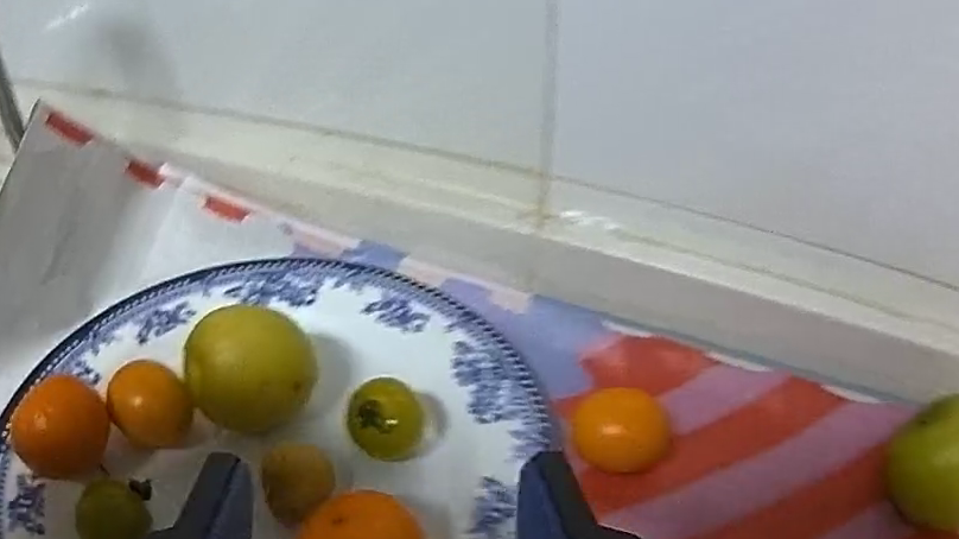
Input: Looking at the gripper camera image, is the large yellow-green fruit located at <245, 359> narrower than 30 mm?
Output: No
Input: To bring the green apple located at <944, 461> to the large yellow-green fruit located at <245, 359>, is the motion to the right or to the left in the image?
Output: Left
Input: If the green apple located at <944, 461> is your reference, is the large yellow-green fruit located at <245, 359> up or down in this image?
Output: Up
